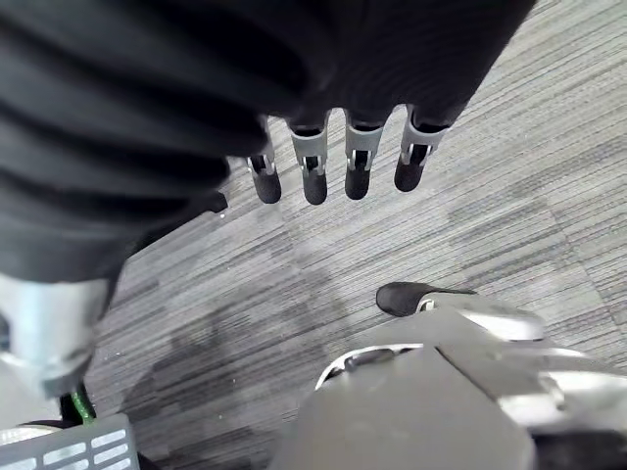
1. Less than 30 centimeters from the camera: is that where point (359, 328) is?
No
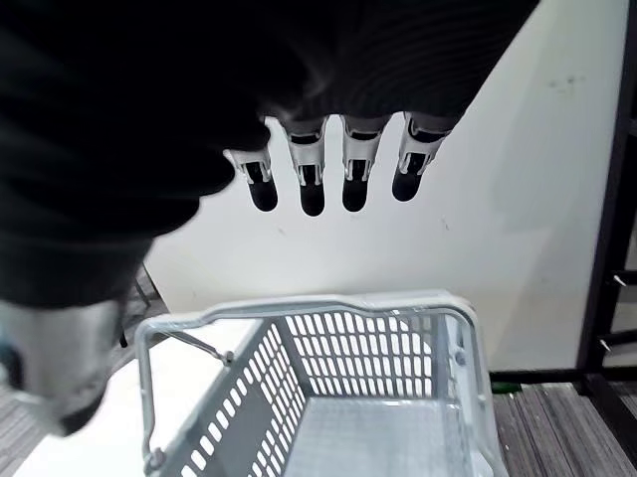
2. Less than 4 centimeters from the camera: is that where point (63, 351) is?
No
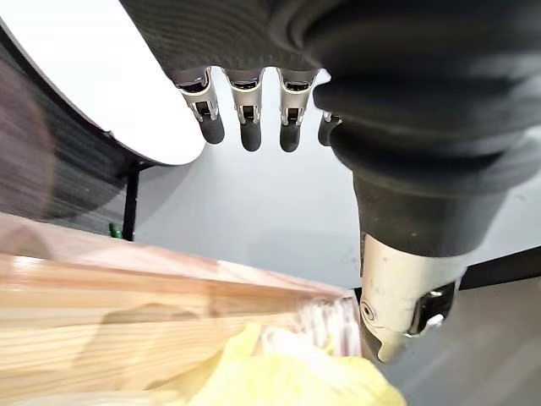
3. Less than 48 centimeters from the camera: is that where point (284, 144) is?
Yes
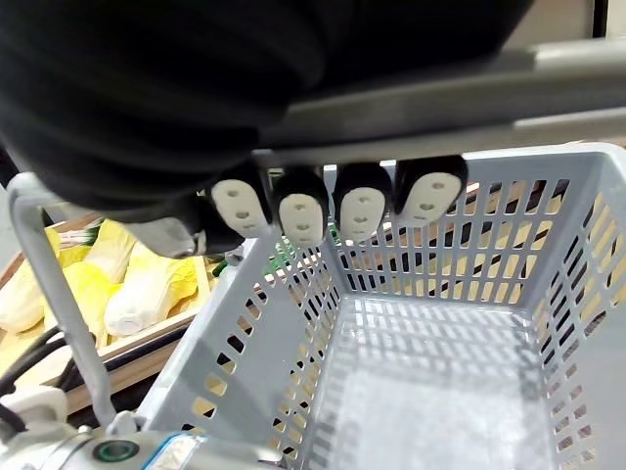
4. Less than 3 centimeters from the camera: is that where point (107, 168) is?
No
